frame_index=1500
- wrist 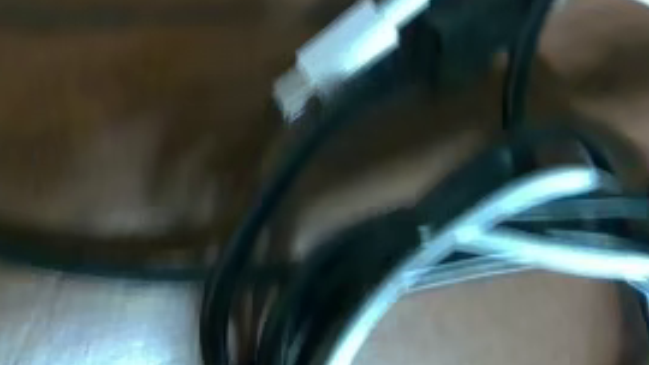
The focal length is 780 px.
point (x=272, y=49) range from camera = 14 centimetres.
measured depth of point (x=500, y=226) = 13 centimetres.
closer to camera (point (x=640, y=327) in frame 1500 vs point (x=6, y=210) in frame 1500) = Point (x=6, y=210) in frame 1500.
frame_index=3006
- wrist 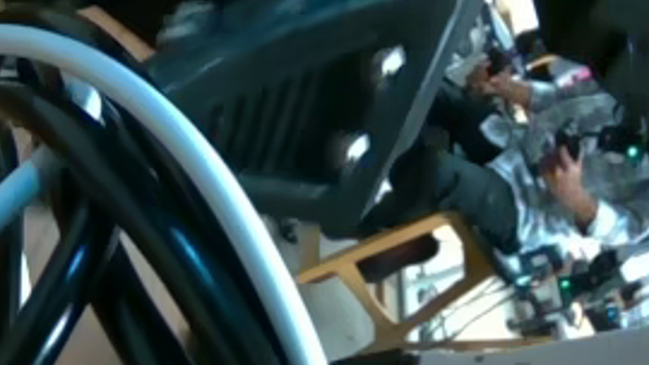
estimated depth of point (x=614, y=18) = 23 centimetres.
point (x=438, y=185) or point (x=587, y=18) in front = Point (x=587, y=18).
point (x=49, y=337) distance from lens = 8 centimetres.
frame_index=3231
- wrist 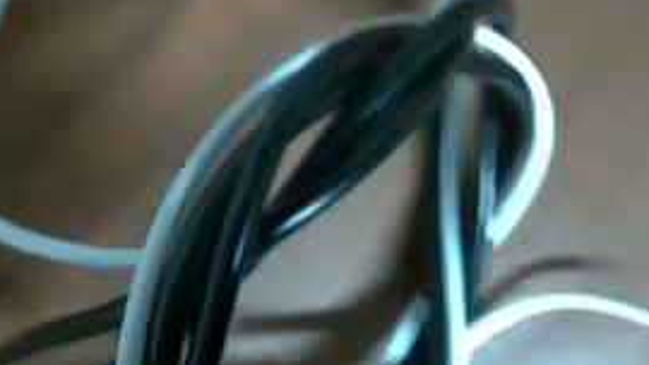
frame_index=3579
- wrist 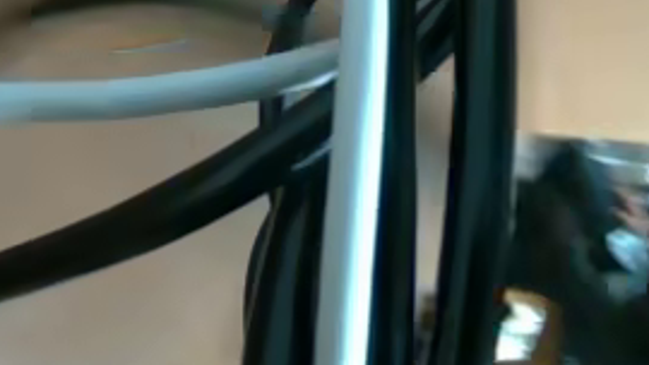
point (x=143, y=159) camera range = 30 centimetres.
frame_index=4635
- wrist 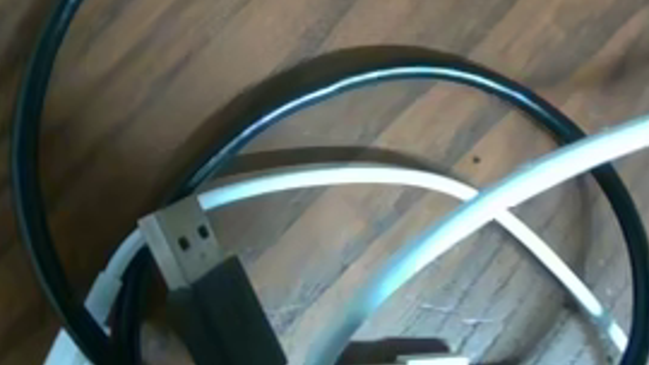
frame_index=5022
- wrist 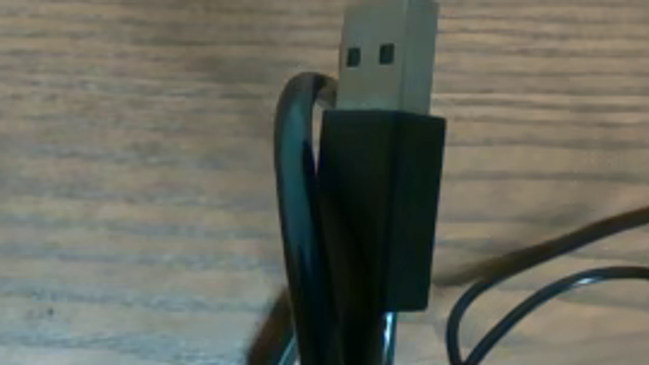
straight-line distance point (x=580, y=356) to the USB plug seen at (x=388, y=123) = 24 centimetres.
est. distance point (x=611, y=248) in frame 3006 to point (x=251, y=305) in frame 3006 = 196 centimetres.
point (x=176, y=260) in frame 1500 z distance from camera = 14 centimetres.
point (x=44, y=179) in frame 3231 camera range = 17 centimetres.
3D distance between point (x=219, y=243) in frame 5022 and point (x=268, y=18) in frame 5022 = 8 centimetres.
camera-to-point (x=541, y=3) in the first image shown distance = 14 centimetres.
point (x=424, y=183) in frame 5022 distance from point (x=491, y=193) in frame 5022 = 20 centimetres.
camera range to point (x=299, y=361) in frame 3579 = 8 centimetres.
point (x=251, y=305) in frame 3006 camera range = 8 centimetres.
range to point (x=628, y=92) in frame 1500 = 16 centimetres.
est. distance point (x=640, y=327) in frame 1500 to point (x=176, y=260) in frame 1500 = 10 centimetres.
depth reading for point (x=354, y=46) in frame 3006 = 14 centimetres.
